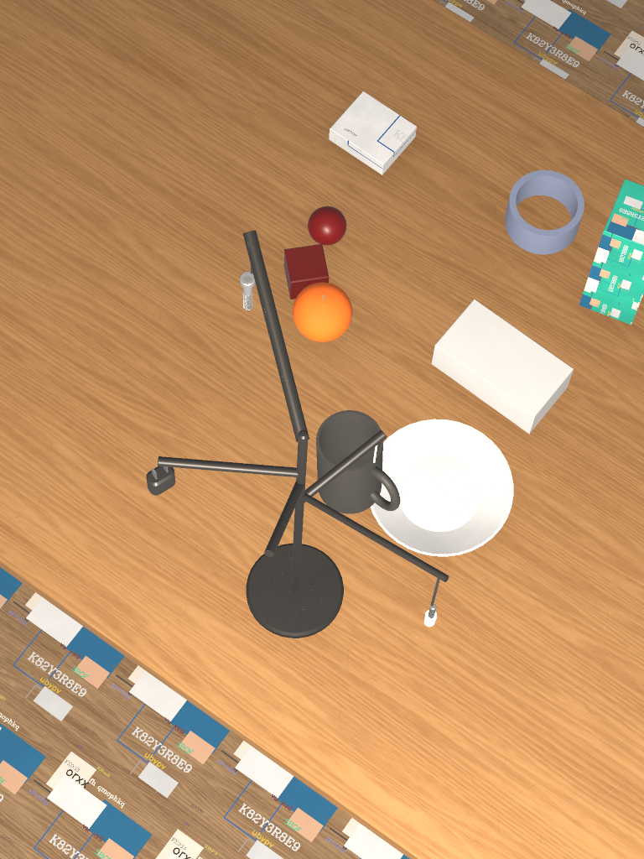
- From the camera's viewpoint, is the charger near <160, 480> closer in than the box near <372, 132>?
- Yep
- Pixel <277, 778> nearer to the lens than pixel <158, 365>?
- Nope
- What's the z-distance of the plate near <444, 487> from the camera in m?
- 2.34 m
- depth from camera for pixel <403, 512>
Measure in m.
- 2.33 m
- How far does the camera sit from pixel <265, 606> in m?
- 2.26 m
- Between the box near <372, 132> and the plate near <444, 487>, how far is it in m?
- 0.47 m
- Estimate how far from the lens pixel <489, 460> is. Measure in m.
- 2.34 m
